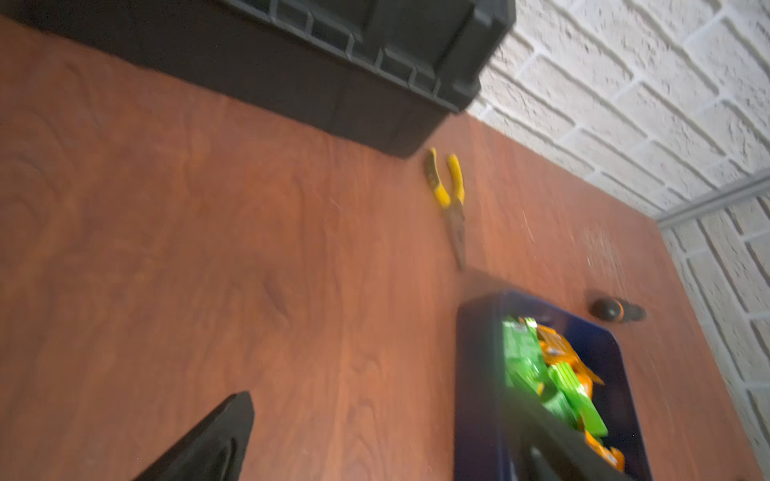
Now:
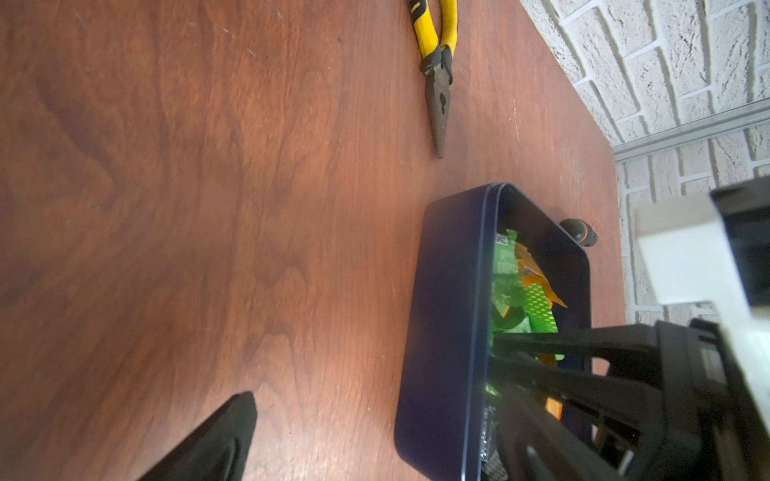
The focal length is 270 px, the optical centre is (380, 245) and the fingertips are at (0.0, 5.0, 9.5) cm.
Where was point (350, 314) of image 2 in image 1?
[409, 392]
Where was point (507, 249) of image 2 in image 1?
[527, 335]
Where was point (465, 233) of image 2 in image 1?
[484, 327]
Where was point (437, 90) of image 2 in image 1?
[454, 229]
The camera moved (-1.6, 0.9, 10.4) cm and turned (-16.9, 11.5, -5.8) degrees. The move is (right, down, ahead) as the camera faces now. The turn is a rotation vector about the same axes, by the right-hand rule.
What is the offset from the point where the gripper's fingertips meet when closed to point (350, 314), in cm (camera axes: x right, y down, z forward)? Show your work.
Same point in image 1: (409, 392)
Lens distortion: small, but non-square pixels can throw off triangulation
Depth ≈ 16.5 cm
Right of the camera ≈ -1.8 cm
Down from the camera ≈ 4.0 cm
From the fingertips = (right, down, depth) - fingertips = (-1.8, 4.0, 16.5) - (0.0, 5.0, 9.5) = (-1.8, -1.0, 7.0) cm
Is that point where the fingertips would close? no
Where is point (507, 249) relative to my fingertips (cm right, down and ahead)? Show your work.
Same point in image 1: (527, 335)
Lens distortion: small
Corrected for the turn = (527, 335) rotated by (16.9, -11.5, 5.8) degrees = (452, 258)
Disparity in x = 452 - 507 = -55 px
Pixels from centre = 452 - 380 = 72 px
Depth = (focal length · move right - pixels from centre · move ahead) / disparity = (270 · (-1.6) - 72 · 10.4) / (-55) = (-432 - 748.8) / (-55) = -1180.8 / (-55) = 21.5 cm
Right of the camera = (x - centre x) · depth / focal length = (507 - 380) · 21.5 / 270 = 10.1 cm
Down from the camera = (y - centre y) · depth / focal length = (249 - 245) · 21.5 / 270 = 0.3 cm
From the fingertips = (right, down, depth) - fingertips = (10.1, 0.3, 21.5) - (0.0, 5.0, 9.5) = (10.1, -4.7, 12.0) cm
Is that point where the fingertips would close? no
